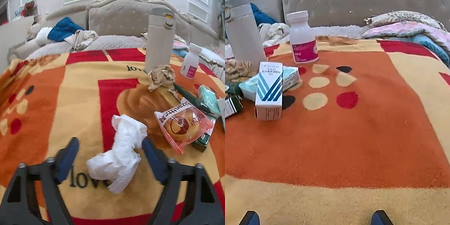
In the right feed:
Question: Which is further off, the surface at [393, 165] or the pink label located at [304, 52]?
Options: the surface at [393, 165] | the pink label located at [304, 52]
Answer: the pink label located at [304, 52]

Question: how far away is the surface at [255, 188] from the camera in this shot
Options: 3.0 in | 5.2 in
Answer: 5.2 in

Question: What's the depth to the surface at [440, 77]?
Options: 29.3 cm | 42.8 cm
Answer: 29.3 cm

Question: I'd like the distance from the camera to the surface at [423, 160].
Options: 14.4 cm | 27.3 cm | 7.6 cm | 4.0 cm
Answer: 14.4 cm

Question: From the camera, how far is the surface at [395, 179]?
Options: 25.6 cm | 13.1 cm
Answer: 13.1 cm

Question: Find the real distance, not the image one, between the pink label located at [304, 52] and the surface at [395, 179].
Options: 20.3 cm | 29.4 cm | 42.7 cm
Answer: 29.4 cm

